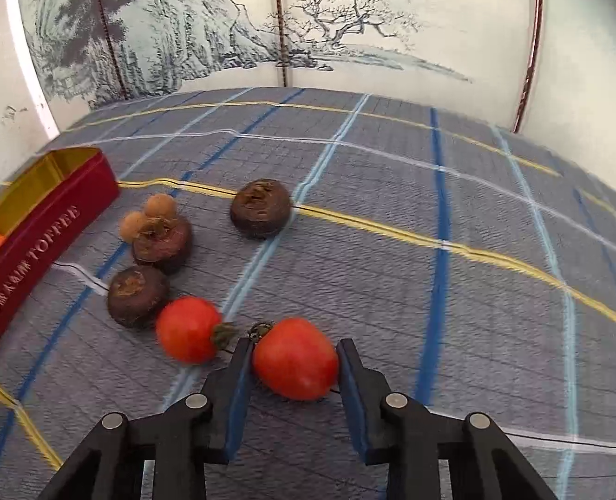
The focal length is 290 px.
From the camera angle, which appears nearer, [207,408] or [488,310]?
[207,408]

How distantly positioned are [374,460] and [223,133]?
1.084 feet

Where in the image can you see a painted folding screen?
(250, 19)

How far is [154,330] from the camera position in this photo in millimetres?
134

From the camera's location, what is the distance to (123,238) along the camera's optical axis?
0.170 meters

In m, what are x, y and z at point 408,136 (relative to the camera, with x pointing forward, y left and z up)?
(0.290, -0.113, 0.129)

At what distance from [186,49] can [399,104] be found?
0.519m

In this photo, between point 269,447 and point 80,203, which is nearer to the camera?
point 269,447

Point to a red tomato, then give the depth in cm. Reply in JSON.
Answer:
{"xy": [297, 358], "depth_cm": 9.6}

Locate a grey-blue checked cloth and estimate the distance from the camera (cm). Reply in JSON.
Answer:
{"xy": [459, 219], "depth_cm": 19.1}

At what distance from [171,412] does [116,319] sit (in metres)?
0.084

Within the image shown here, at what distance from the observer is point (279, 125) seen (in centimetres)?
31.0

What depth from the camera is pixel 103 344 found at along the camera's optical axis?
126 mm

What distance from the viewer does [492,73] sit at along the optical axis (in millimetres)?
375

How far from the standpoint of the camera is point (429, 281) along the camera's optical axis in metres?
0.153

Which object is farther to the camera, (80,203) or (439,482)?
(80,203)

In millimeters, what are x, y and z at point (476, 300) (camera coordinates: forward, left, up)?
(144, -99, -27)

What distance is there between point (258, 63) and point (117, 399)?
652 mm

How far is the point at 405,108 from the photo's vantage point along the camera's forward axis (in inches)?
14.25

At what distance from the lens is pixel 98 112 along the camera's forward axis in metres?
0.547
